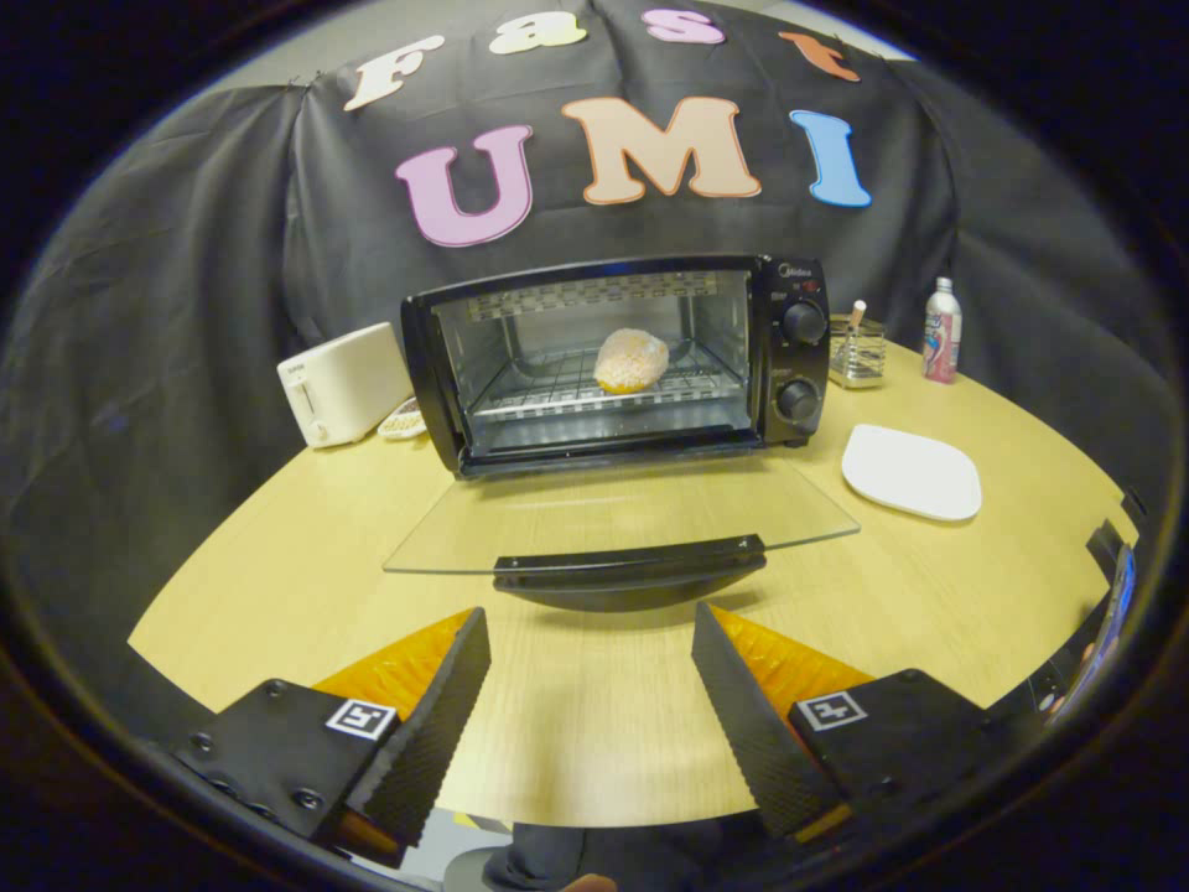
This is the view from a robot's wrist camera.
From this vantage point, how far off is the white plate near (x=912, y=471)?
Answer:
Roughly 28.3 centimetres.
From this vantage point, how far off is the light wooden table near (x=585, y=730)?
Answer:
Roughly 15.5 centimetres.
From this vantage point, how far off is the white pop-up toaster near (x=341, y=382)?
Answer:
Roughly 47.9 centimetres.
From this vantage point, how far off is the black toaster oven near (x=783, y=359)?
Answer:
Roughly 29.1 centimetres.
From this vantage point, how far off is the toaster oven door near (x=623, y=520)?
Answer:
Roughly 30.2 centimetres.
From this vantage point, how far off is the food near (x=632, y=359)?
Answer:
Roughly 31.6 centimetres.
